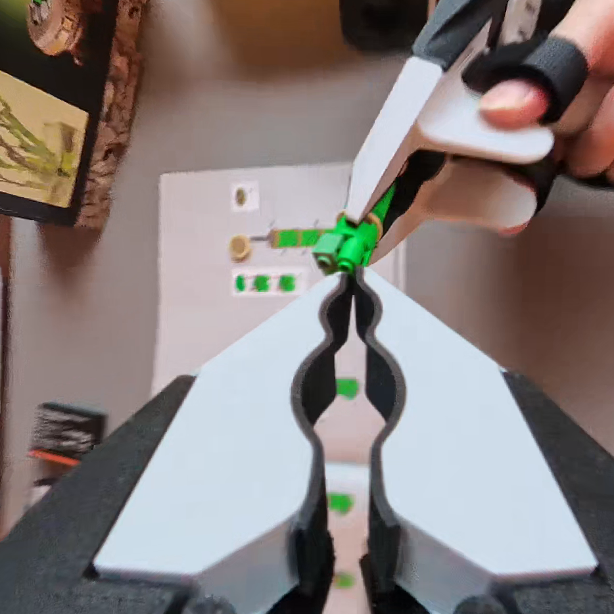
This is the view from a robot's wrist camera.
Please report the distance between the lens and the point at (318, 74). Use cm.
35 cm
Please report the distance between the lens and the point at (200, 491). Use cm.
8 cm
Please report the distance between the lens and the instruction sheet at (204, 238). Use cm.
38 cm
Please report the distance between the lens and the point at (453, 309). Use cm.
32 cm
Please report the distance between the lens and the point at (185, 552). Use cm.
7 cm
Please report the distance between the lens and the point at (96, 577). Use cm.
7 cm
